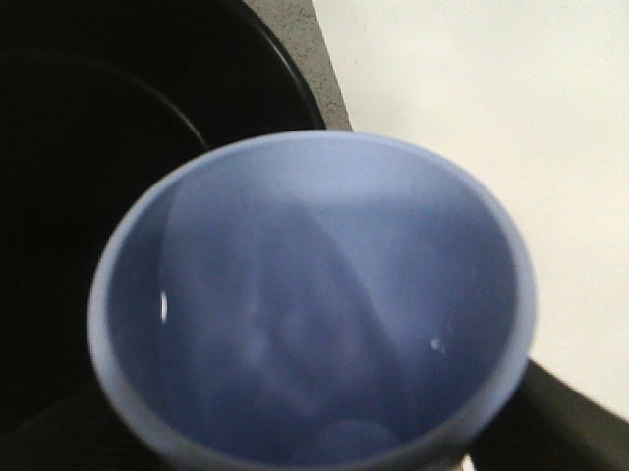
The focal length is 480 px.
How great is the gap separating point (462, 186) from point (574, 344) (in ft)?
0.957

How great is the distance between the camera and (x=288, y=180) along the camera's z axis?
0.143m

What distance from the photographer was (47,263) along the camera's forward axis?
239 millimetres

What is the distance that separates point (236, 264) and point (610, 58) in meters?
0.260

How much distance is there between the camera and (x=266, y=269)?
14.8cm

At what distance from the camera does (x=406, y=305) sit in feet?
0.470

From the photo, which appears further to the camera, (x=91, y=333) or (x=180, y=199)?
(x=180, y=199)

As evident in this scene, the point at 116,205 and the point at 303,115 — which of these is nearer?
the point at 303,115

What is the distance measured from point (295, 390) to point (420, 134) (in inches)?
11.15

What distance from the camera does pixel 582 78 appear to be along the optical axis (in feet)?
0.961

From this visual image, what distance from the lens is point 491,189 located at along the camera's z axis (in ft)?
1.172

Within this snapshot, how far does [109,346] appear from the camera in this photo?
0.085m

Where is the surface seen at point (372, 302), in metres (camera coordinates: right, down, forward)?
(0.017, 0.024, 0.152)

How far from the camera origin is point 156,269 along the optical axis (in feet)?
0.377

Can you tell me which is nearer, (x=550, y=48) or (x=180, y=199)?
(x=180, y=199)

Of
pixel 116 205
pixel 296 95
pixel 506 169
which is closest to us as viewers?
pixel 296 95

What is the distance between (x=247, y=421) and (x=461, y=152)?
286mm

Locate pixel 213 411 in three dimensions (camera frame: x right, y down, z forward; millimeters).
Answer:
(-27, 49, 127)

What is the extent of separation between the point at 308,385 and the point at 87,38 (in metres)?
0.201

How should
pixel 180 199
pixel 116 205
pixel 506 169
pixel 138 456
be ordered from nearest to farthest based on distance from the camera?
pixel 138 456 → pixel 180 199 → pixel 116 205 → pixel 506 169

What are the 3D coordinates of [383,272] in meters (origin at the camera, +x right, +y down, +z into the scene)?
(0.020, 0.014, 0.148)

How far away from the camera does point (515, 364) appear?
83 mm

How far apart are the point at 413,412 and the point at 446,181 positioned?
2.54 inches
